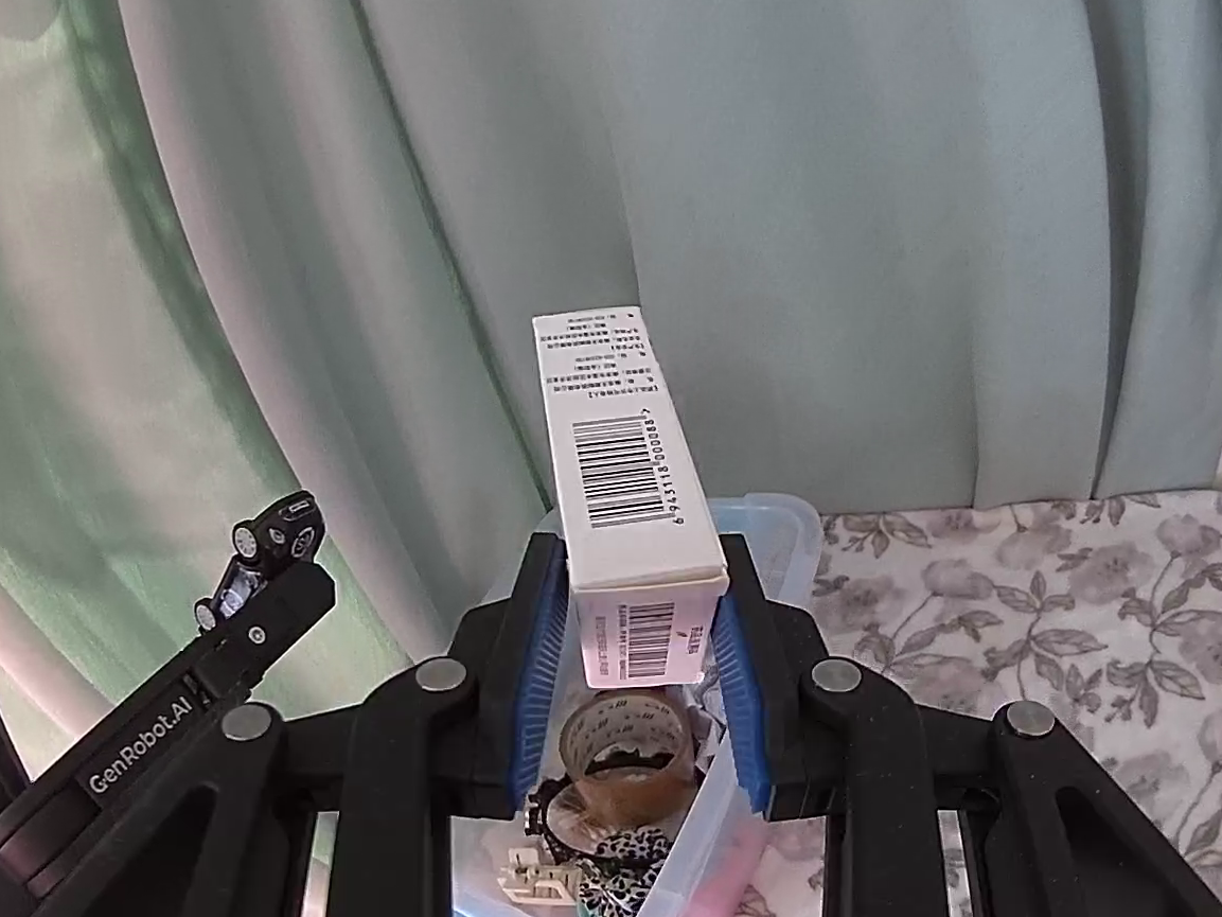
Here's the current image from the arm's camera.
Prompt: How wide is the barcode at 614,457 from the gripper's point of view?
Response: 14mm.

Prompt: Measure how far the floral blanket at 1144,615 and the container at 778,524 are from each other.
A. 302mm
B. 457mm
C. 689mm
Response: A

